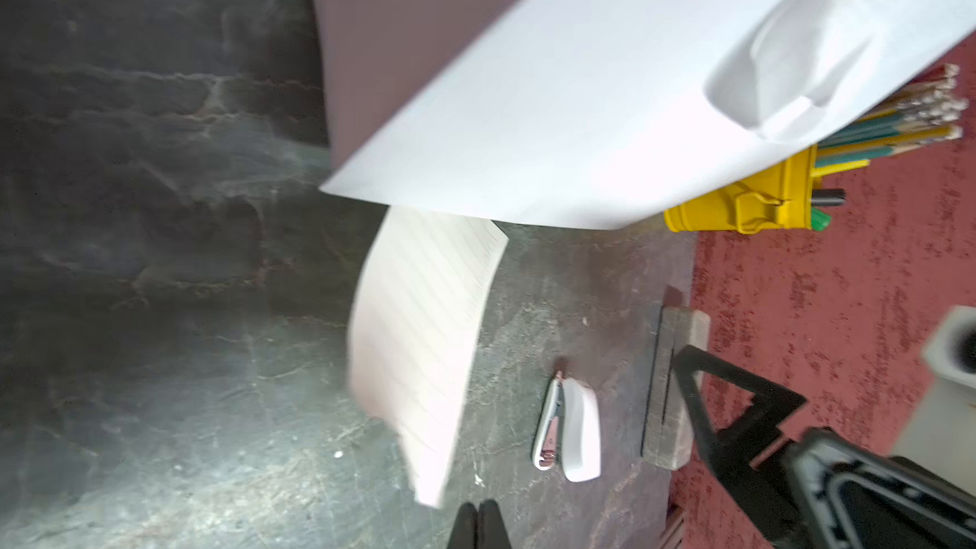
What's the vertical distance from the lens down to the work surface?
Approx. 14.3 cm
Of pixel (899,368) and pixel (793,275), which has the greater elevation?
Pixel (899,368)
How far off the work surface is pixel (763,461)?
Approx. 11.9 cm
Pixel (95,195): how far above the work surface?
Approx. 0.0 cm
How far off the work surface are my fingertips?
Approx. 8.3 cm
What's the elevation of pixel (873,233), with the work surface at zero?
Approx. 16.3 cm
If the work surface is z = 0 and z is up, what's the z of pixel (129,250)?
Approx. 0.0 cm
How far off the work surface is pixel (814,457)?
Approx. 14.2 cm
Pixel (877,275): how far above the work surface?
Approx. 17.1 cm
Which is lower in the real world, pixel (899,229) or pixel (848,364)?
Pixel (848,364)
